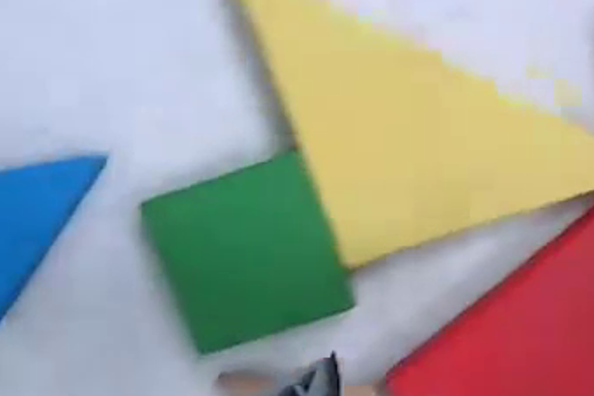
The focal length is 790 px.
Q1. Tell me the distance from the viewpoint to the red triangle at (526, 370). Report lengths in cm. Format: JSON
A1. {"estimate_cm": 17.1}

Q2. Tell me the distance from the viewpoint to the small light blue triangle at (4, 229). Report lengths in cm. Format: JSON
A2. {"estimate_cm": 16.5}

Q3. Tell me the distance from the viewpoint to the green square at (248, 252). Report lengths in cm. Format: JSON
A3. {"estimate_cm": 16.7}

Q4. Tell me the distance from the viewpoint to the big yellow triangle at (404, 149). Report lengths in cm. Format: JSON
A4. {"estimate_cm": 16.6}

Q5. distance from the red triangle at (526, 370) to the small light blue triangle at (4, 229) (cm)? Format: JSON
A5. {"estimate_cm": 11.4}

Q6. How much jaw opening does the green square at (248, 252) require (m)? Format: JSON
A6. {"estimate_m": 0.036}

